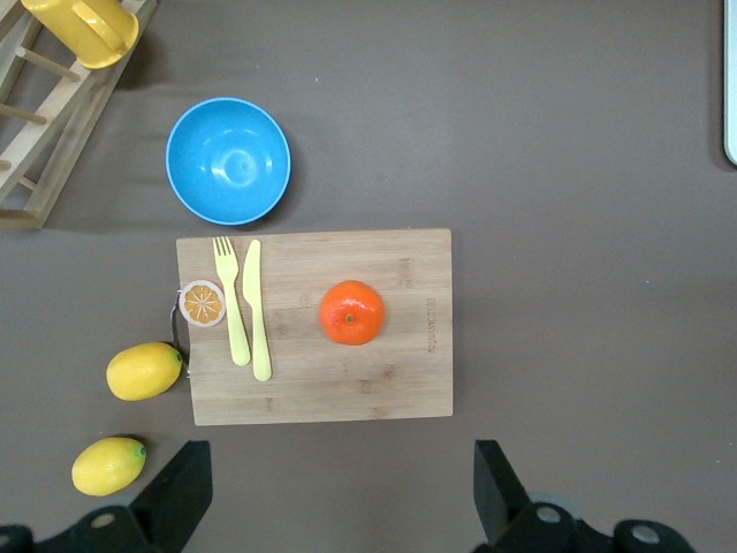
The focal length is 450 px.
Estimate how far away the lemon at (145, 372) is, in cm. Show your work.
True size ≈ 6.3 cm
Endpoints: (136, 345), (153, 396)
Size in pixels = √((153 − 136)² + (396 − 345)²) = 54 px
Depth = focal length × true size / size in pixels = 450 × 6.3 / 54 = 52.5 cm
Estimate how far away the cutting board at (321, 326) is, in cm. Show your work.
True size ≈ 32.2 cm
Endpoints: (189, 331), (451, 322)
Size in pixels = √((451 − 189)² + (331 − 322)²) = 262 px
Depth = focal length × true size / size in pixels = 450 × 32.2 / 262 = 55.3 cm
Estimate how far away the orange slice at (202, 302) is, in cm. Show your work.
True size ≈ 5.6 cm
Endpoints: (202, 280), (202, 326)
Size in pixels = 326 − 280 = 46 px
Depth = focal length × true size / size in pixels = 450 × 5.6 / 46 = 54.8 cm
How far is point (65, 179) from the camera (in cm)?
52.7
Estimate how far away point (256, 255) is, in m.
0.532
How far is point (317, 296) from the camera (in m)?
0.543
